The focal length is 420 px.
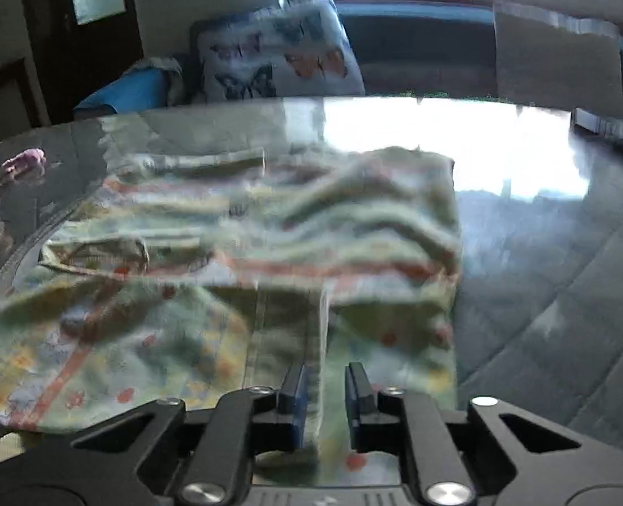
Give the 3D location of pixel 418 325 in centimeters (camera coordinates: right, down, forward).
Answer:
(5.2, 3.5, 19.5)

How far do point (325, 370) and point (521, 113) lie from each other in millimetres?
474

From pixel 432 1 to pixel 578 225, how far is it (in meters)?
2.04

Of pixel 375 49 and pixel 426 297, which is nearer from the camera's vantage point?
pixel 426 297

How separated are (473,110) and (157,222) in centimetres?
41.1

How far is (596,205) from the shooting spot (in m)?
0.30

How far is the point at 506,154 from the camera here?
1.255ft

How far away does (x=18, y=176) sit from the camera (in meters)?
0.46

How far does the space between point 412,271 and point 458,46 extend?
1696 millimetres

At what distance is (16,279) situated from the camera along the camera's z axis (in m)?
0.28

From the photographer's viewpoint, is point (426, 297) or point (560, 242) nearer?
point (426, 297)

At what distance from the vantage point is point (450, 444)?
7.3cm

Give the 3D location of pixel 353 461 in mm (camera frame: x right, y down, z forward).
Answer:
(16, 80, 145)

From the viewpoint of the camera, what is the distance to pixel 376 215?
0.29 metres

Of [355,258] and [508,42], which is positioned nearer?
[355,258]

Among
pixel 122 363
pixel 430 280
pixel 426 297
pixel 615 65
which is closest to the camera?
pixel 122 363

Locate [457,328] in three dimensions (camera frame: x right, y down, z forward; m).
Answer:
(0.077, 0.039, 0.209)

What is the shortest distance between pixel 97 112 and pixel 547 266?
150.9 centimetres

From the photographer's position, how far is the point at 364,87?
5.290 ft

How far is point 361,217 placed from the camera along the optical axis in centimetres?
29.3

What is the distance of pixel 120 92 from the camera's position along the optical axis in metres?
1.38

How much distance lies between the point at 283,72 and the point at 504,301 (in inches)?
58.46

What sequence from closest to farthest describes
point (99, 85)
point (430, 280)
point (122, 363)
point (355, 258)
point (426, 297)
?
1. point (122, 363)
2. point (426, 297)
3. point (430, 280)
4. point (355, 258)
5. point (99, 85)
